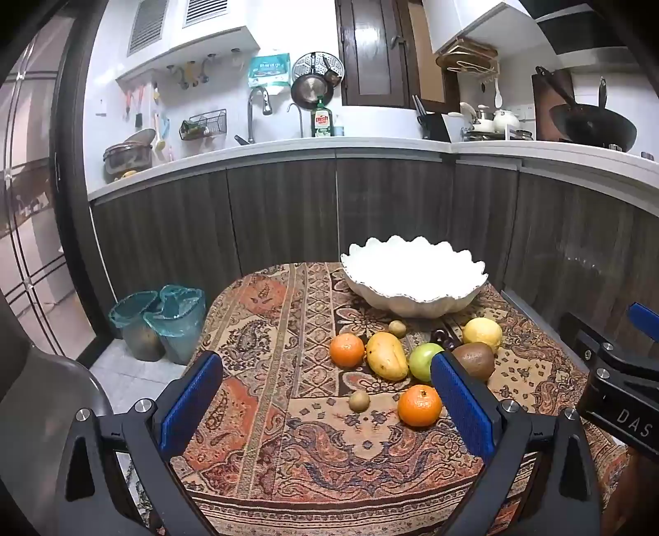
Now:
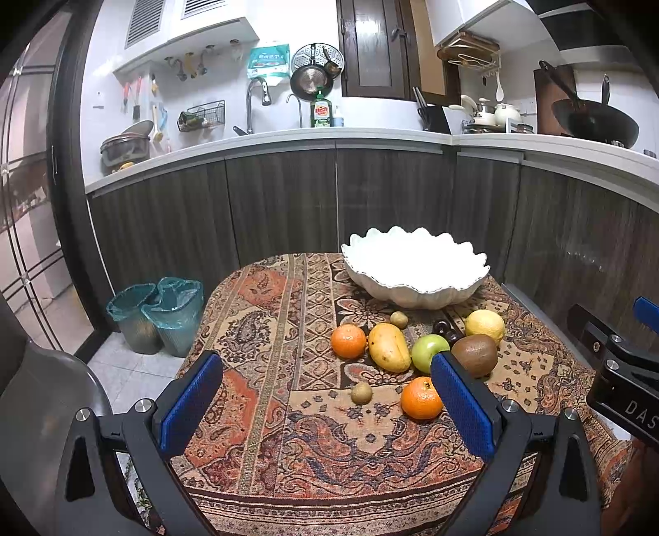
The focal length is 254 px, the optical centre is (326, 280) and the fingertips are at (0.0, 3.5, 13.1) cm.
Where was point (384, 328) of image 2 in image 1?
[382, 337]
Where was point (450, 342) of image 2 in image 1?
[448, 349]
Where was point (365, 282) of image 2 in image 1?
[364, 291]
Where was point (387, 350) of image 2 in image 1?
[385, 358]
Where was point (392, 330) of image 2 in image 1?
[390, 339]
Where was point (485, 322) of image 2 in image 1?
[483, 330]
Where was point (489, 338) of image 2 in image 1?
[486, 346]
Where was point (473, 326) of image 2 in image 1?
[471, 334]
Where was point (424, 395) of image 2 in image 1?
[420, 403]
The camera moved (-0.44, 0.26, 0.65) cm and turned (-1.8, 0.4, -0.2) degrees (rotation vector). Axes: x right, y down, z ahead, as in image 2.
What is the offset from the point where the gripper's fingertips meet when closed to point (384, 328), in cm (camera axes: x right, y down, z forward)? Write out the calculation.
In image 1: (382, 337)
Lens distortion: small
Corrected for the turn = (382, 337) rotated by (1.8, -0.4, 0.2) degrees = (380, 329)
Disparity in x = 380 - 384 = -4 px, too small to triangulate
Depth by eye ~ 31.6 cm
Right of the camera ~ 7.4 cm
Down from the camera ~ 6.2 cm
Offset = (right, down, depth) - fingertips = (7.4, 6.2, 31.6) - (0.0, 3.5, 13.1) = (7.4, 2.7, 18.5) cm
Between the fingers? no
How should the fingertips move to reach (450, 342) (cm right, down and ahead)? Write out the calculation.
In image 1: (448, 349)
Lens distortion: too large to triangulate
Depth by eye ~ 30.5 cm
Right of the camera ~ 16.6 cm
Down from the camera ~ 8.3 cm
Offset = (right, down, depth) - fingertips = (16.6, 8.3, 30.5) - (0.0, 3.5, 13.1) = (16.6, 4.8, 17.4) cm
Between the fingers? no
